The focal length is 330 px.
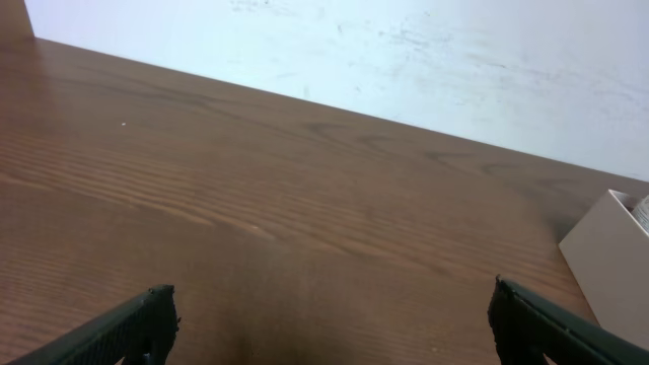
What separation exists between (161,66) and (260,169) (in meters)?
0.34

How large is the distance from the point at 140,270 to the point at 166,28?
45.4 cm

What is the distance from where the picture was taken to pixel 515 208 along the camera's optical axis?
46.1 centimetres

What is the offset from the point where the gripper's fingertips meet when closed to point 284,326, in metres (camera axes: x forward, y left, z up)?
(0.157, 0.032, -0.077)

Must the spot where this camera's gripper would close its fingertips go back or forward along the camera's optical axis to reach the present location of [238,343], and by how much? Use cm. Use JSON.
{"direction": "forward", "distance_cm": 14.0}

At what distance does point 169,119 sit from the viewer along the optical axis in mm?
457

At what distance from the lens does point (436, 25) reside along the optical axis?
51.0 centimetres

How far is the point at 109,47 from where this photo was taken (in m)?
0.58

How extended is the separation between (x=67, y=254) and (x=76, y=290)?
0.126 feet

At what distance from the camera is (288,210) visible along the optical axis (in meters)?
0.36

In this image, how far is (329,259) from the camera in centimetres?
31.6

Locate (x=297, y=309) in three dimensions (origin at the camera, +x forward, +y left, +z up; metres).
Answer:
(0.266, 0.024, -0.102)

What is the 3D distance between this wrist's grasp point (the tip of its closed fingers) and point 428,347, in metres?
0.21

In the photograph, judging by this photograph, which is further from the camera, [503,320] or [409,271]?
[409,271]

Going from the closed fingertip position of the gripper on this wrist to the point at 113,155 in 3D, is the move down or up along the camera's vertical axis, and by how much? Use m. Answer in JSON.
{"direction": "up", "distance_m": 0.065}

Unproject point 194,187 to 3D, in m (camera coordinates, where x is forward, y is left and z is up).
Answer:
(0.356, 0.144, -0.004)

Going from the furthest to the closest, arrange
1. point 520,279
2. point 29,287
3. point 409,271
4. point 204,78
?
point 204,78 → point 520,279 → point 409,271 → point 29,287

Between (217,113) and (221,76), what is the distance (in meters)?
0.13

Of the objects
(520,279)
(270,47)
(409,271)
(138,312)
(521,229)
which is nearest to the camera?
(138,312)

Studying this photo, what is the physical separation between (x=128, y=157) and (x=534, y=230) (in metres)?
0.51

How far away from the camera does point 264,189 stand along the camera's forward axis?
0.38 metres

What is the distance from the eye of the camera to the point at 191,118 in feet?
1.54

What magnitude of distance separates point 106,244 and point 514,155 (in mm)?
637

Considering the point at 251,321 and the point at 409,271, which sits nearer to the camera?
the point at 251,321

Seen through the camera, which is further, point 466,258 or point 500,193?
point 500,193

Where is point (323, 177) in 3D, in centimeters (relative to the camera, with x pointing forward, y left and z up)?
(42.2, 0.4, 0.7)

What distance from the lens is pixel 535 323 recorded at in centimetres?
7.2
